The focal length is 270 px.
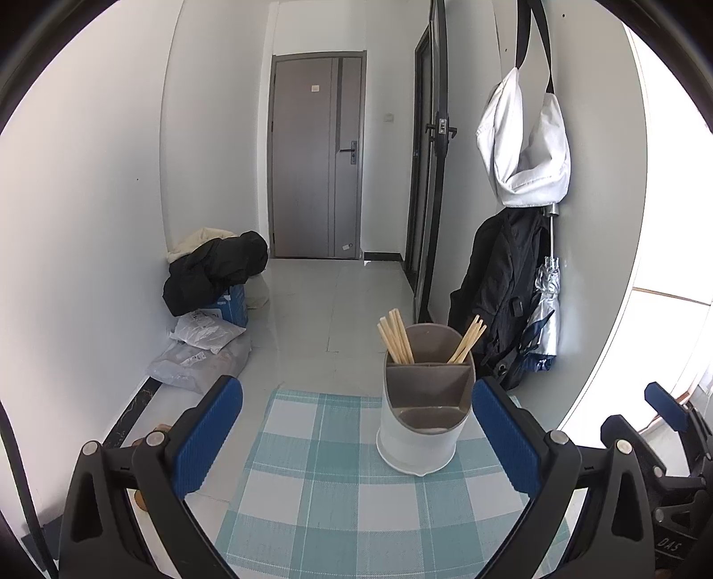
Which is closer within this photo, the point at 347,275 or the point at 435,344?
the point at 435,344

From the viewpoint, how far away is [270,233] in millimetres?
2443

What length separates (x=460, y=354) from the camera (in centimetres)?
31.8

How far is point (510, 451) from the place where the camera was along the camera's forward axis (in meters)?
0.070

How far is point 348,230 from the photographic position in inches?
97.00

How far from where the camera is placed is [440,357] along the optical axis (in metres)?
0.340

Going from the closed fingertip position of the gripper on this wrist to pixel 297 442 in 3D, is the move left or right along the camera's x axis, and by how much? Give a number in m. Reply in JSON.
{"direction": "left", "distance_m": 0.086}

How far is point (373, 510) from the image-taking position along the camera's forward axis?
0.878 feet

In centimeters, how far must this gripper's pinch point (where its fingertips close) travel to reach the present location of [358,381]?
100.6

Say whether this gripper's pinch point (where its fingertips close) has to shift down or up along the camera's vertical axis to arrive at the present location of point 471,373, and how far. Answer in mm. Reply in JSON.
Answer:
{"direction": "down", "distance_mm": 50}

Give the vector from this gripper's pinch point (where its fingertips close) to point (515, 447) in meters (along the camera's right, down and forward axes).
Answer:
(0.051, 0.011, -0.062)

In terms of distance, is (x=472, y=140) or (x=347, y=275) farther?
(x=347, y=275)

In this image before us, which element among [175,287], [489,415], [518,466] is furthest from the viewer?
[175,287]

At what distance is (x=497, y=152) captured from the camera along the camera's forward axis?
0.399m

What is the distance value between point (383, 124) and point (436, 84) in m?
1.455

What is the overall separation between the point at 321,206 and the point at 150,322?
1.823 m

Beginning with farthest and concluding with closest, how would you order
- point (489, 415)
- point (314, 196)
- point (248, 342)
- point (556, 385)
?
point (314, 196) > point (248, 342) > point (556, 385) > point (489, 415)

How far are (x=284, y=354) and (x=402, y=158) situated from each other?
6.265ft

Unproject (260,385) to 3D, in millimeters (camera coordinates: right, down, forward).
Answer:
(-386, 330, 1032)

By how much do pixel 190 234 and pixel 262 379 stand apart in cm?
85.8

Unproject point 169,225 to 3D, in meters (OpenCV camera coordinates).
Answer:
(-0.868, -0.365, 1.030)

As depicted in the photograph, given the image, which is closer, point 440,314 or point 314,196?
point 440,314

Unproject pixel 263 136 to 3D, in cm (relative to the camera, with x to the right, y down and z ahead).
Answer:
(-81.2, -147.4, 199.9)

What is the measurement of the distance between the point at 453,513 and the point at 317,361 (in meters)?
0.993

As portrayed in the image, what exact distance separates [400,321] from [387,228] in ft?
7.402

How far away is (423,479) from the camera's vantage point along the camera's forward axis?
0.308 meters

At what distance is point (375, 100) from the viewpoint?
6.243 ft
